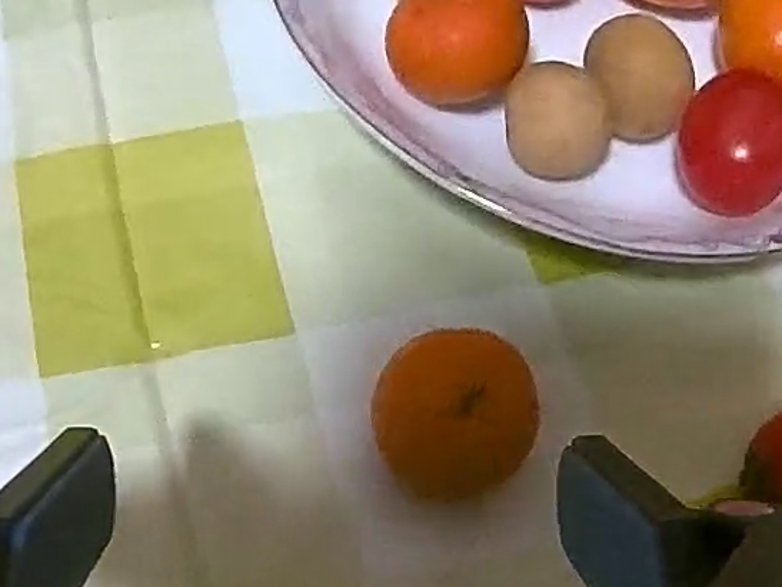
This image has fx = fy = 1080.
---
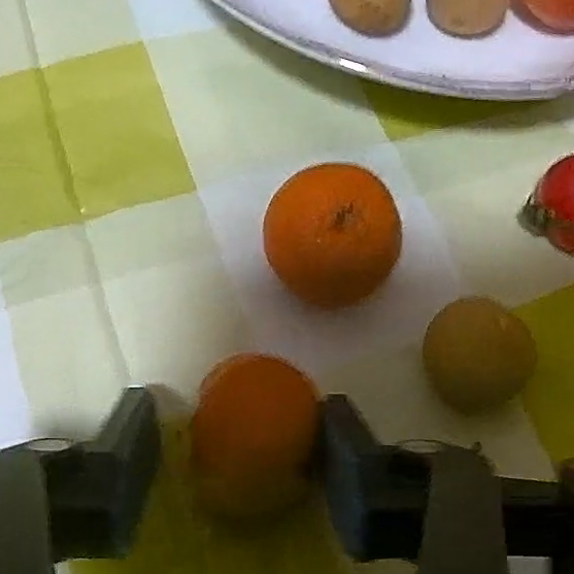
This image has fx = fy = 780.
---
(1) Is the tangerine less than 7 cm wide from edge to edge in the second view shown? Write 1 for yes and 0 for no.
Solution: 1
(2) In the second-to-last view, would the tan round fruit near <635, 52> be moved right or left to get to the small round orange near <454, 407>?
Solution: left
